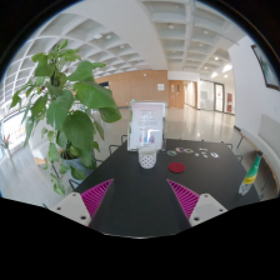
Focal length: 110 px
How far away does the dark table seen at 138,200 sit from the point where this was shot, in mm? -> 352 millimeters.
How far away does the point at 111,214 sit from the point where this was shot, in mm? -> 288 millimeters.
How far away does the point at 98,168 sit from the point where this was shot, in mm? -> 543 millimeters.
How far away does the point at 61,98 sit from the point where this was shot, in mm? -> 381 millimeters.
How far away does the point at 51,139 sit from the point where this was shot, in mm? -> 535 millimeters.
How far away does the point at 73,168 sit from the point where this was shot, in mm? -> 589 millimeters.
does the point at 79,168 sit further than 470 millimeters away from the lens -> Yes.
